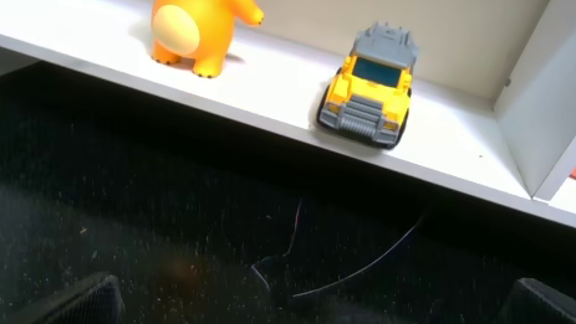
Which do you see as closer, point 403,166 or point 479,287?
point 403,166

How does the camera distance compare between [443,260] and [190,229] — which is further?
[443,260]

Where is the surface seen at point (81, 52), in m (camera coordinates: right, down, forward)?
(-0.169, -0.089, 0.333)

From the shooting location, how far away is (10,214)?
29.8 centimetres

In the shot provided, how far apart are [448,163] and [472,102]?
158 mm

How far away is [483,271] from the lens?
0.344 metres

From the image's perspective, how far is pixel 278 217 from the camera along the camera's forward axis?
1.157 ft

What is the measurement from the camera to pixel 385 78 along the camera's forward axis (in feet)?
0.915

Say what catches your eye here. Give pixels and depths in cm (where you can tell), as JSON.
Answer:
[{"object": "thin cable", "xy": [342, 281]}, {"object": "yellow truck", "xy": [373, 75], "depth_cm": 28.0}, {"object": "orange duck", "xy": [194, 13], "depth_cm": 30.8}]

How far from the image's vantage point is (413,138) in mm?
329

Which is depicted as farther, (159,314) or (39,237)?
(39,237)

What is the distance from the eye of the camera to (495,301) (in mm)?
318

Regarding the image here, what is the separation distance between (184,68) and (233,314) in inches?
8.14

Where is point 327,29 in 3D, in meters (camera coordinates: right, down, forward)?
(0.045, -0.148, 0.456)

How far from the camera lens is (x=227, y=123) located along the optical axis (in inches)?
18.54

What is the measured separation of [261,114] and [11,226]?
0.653 feet

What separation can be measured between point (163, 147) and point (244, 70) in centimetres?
11.7

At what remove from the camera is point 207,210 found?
0.345 metres
